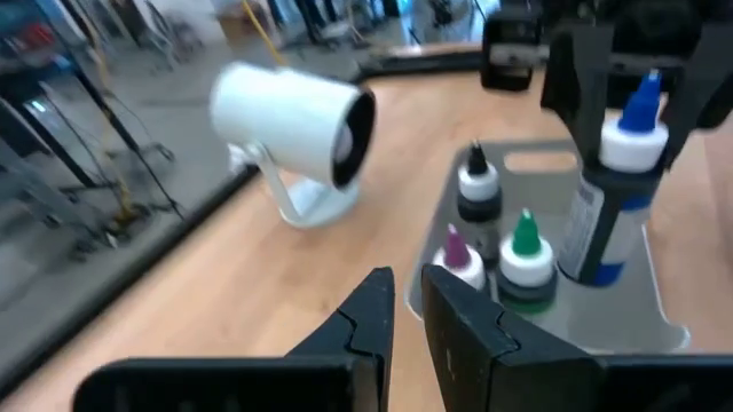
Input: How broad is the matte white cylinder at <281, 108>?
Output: 3.7 inches
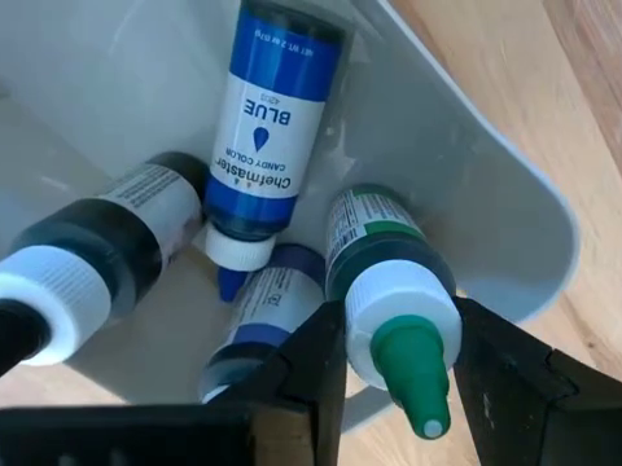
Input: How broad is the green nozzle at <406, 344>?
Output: 0.4 inches
